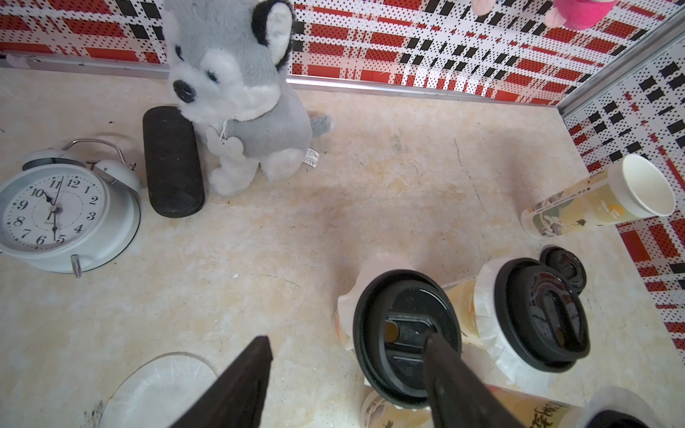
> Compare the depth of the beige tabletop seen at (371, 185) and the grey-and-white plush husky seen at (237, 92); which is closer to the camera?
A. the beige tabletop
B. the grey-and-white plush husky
B
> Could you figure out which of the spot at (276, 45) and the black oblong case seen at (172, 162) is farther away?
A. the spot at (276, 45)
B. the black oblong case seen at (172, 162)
B
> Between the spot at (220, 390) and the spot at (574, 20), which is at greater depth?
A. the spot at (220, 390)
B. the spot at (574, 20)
B
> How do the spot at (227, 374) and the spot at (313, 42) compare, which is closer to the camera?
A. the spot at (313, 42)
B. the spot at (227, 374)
B
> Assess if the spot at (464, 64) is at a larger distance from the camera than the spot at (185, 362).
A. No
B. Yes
B
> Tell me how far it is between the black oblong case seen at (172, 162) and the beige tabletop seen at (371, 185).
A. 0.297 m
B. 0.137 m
A
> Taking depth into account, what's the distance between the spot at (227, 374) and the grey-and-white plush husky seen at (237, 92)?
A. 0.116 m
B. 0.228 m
B
